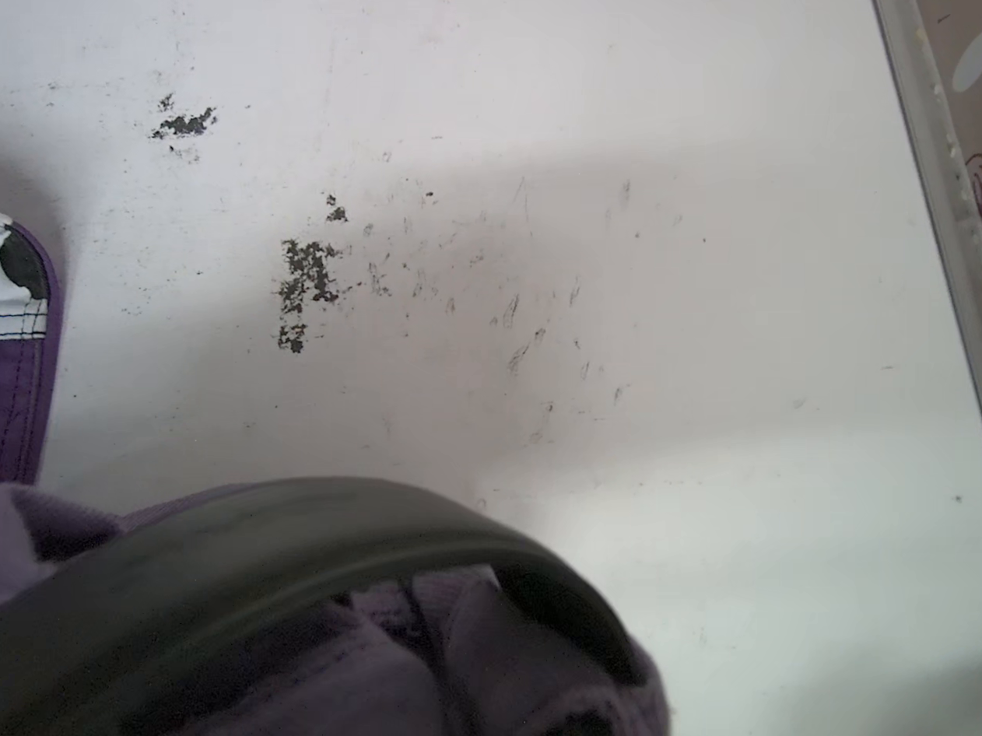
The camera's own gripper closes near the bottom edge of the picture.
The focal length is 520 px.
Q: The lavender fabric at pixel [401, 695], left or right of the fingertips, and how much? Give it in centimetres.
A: left 1.1
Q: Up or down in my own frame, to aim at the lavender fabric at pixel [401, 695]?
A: up
